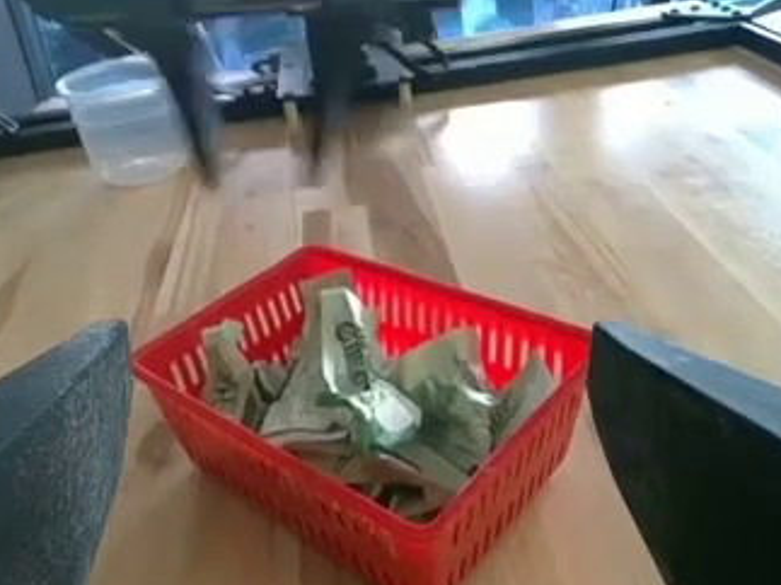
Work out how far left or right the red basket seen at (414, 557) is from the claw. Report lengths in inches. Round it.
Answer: right: 1 inch
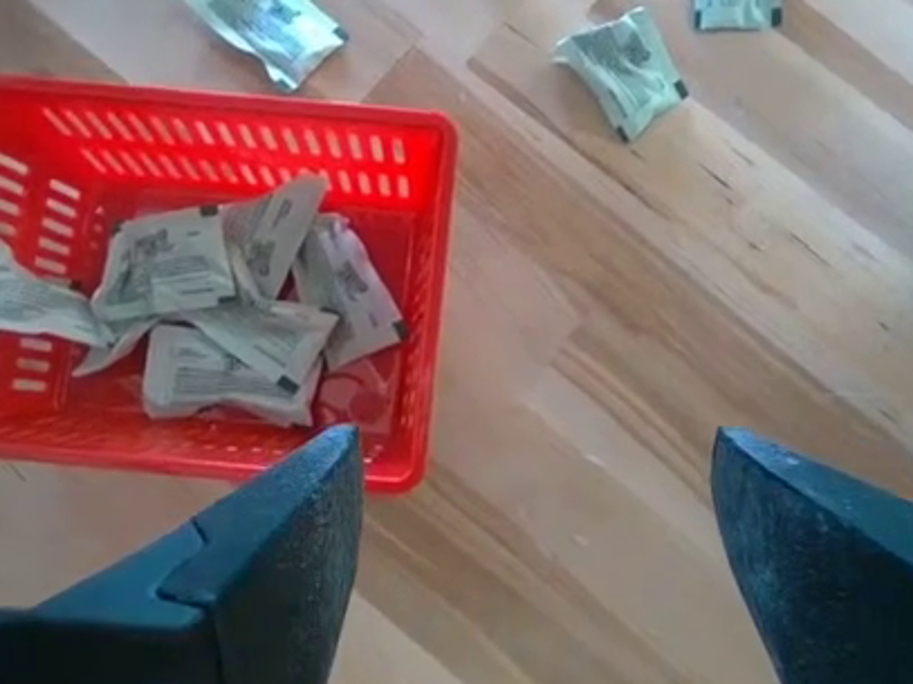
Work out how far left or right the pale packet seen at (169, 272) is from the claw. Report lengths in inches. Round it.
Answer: left: 5 inches
